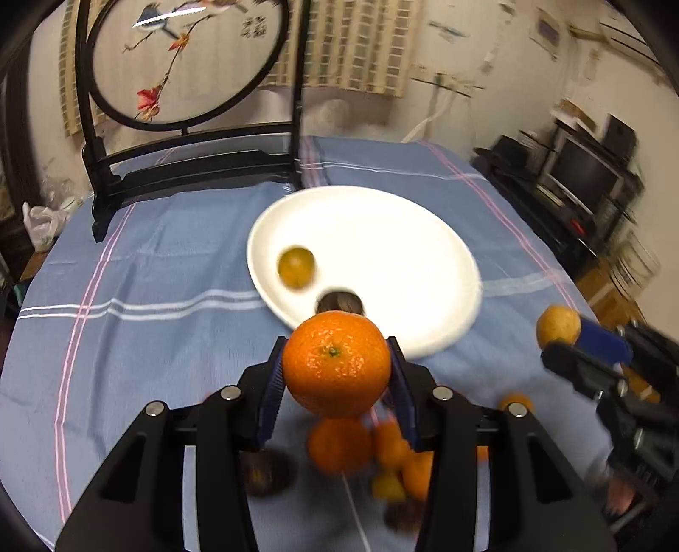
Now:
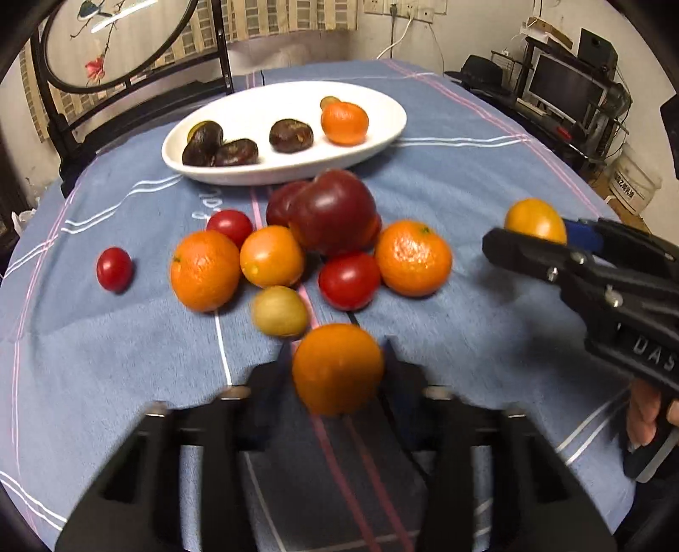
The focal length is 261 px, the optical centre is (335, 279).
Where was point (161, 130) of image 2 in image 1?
[215, 198]
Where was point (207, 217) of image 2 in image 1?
hidden
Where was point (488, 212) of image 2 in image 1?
[521, 372]
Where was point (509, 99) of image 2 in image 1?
[531, 184]
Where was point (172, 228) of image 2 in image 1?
hidden
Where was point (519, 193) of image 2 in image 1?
hidden
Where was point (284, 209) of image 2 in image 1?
hidden
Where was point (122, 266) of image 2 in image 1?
hidden
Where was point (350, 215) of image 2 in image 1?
hidden
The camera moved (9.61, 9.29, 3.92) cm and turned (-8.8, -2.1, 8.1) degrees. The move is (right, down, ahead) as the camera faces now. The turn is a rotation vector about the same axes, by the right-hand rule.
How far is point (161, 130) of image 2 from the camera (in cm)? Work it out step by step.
Same point in image 1: (215, 198)
Lens distortion: too large to triangulate
Estimated depth: about 30.9 cm
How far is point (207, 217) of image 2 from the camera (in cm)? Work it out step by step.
Same point in image 1: hidden, so can't triangulate
Estimated depth: about 17.9 cm
